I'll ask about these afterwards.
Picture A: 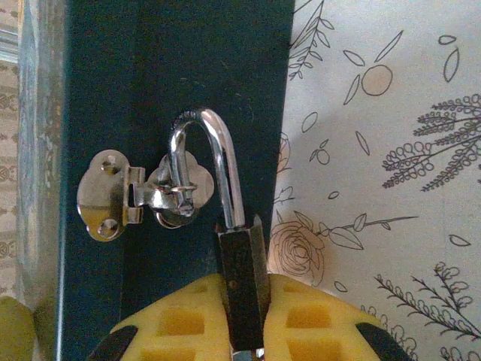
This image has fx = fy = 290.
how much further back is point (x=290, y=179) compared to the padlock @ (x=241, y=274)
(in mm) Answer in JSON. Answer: {"result_mm": 41}
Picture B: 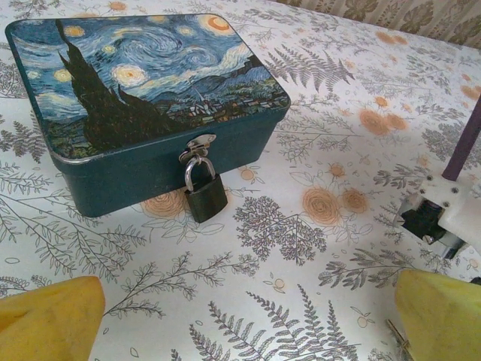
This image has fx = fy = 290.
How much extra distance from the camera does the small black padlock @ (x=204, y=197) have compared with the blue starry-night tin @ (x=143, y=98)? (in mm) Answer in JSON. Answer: {"result_mm": 31}
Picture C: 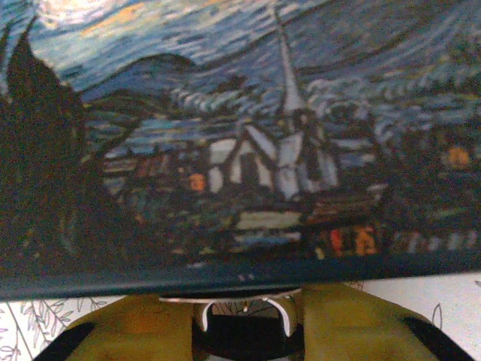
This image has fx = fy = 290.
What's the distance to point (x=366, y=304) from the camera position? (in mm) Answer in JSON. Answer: {"result_mm": 70}
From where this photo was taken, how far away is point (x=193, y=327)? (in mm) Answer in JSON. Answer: {"result_mm": 70}
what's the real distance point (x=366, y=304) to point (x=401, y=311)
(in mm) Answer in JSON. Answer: {"result_mm": 7}
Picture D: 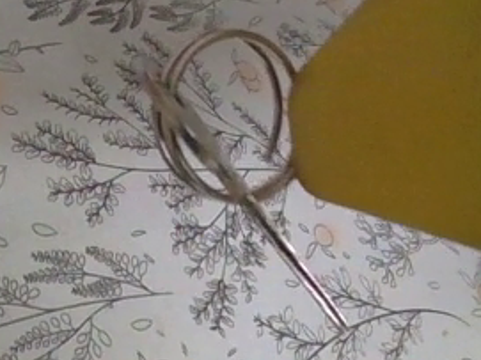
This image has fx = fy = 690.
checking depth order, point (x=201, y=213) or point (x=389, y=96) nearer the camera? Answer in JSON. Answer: {"result": "point (x=389, y=96)"}
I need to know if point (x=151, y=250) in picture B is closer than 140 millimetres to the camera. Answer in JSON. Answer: {"result": false}
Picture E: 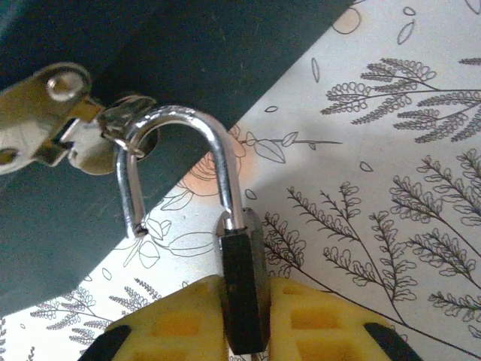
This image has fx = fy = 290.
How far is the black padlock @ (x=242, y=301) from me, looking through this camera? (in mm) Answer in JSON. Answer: {"result_mm": 74}
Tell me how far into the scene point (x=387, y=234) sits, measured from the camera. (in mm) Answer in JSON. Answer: {"result_mm": 88}
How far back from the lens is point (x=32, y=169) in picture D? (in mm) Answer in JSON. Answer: {"result_mm": 190}
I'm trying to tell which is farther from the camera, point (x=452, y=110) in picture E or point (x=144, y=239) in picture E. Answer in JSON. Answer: {"result": "point (x=144, y=239) in picture E"}
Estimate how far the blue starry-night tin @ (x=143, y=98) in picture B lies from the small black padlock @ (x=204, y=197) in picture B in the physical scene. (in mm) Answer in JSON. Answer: {"result_mm": 83}
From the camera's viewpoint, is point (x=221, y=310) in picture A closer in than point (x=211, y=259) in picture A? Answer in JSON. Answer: {"result": true}
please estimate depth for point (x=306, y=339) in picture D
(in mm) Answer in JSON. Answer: {"result_mm": 224}
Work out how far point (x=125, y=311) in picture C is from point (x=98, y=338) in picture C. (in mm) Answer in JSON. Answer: {"result_mm": 11}
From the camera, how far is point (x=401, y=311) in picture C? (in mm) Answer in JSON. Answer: {"result_mm": 66}
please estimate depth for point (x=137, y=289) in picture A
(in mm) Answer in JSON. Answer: {"result_mm": 82}
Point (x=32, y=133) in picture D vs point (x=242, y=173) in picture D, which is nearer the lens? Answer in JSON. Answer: {"result": "point (x=32, y=133) in picture D"}
